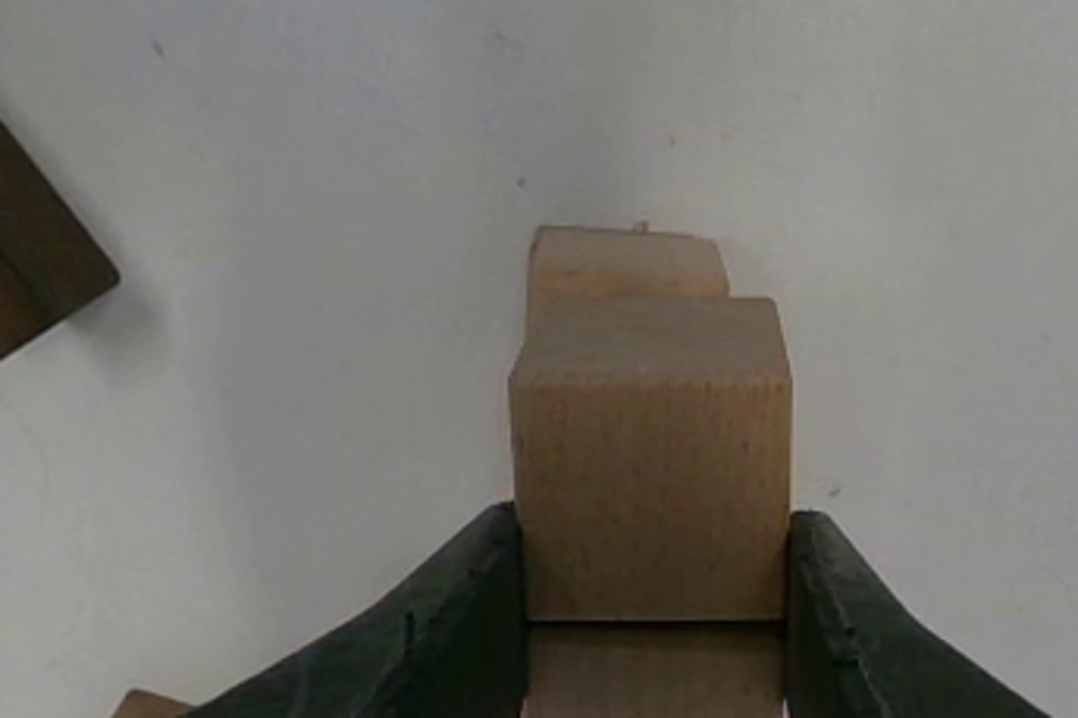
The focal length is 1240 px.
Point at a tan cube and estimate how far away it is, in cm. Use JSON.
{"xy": [647, 402], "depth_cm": 13.1}
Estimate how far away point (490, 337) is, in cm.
22.8
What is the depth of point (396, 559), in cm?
24.2
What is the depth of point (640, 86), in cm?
21.5
